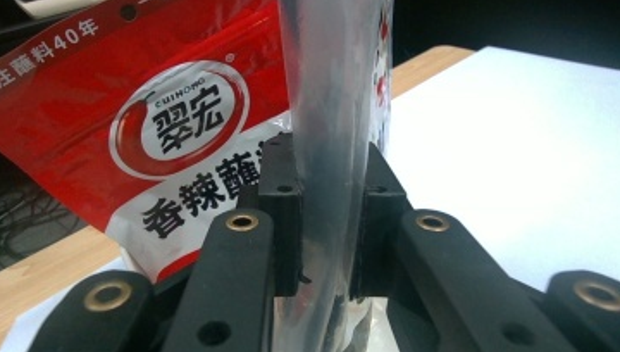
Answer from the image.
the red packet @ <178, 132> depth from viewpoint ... 21.0 centimeters
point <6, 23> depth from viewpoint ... 101.5 centimeters
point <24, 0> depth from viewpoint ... 97.3 centimeters
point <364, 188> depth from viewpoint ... 8.8 centimeters
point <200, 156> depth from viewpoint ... 22.9 centimeters
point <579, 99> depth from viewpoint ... 48.2 centimeters
